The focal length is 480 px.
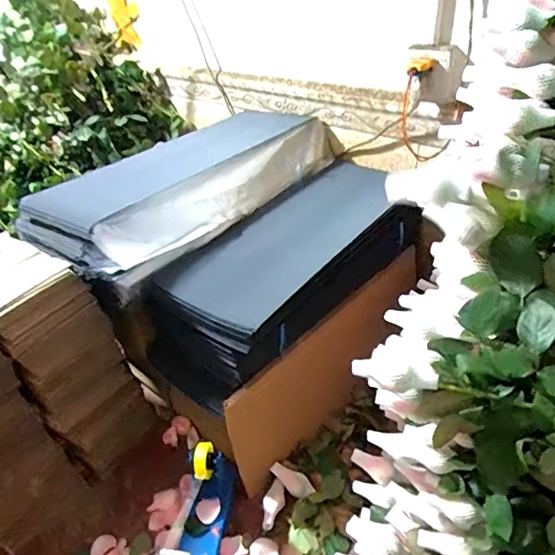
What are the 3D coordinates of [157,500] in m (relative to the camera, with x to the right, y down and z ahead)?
(-0.200, 0.372, 0.797)

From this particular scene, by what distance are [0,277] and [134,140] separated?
700mm

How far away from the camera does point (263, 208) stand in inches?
35.65

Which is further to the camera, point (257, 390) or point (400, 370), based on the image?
point (257, 390)

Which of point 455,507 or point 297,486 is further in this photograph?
point 297,486

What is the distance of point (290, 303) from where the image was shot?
27.41 inches

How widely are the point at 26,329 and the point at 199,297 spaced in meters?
0.251

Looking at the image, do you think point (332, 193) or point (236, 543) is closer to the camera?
point (236, 543)

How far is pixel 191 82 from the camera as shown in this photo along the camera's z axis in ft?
4.260

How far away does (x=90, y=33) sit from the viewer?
1.244m

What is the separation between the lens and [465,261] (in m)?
0.569

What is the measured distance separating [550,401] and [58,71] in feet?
4.152

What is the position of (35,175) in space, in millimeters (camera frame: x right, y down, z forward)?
(-676, -285, 1334)

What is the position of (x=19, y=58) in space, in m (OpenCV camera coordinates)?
(-0.722, -0.614, 1.339)

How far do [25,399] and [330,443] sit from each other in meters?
0.508

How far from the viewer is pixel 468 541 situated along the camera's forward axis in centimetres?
53.7

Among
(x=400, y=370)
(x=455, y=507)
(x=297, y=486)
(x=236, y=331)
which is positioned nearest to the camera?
(x=400, y=370)

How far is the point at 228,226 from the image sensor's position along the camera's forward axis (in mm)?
837

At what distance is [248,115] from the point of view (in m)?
1.134

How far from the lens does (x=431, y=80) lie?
85.3cm

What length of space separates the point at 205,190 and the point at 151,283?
200mm

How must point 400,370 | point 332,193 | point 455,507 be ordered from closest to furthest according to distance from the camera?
point 400,370
point 455,507
point 332,193

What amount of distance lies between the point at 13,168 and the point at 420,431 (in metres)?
1.269
